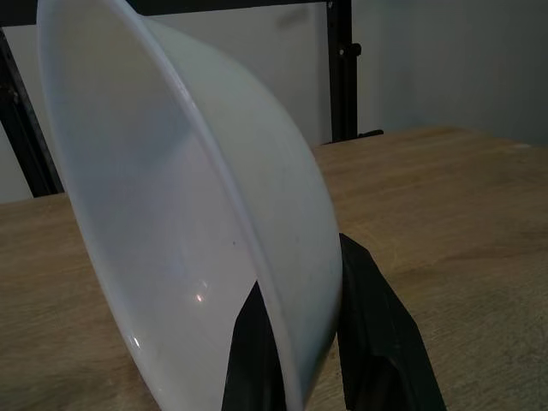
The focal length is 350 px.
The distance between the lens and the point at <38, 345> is 25.2 cm.
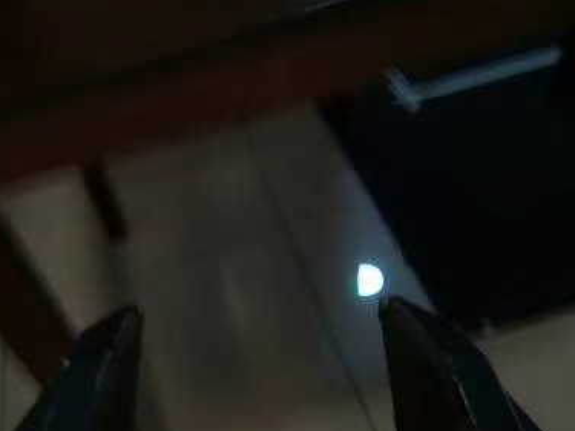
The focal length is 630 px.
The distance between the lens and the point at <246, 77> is 31.6 cm.
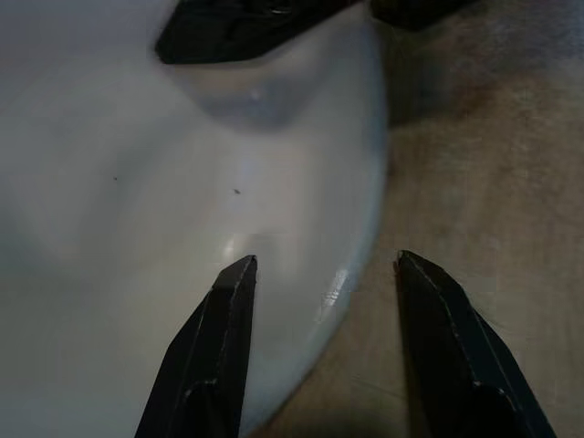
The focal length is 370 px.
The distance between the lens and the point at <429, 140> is 12.4 cm.
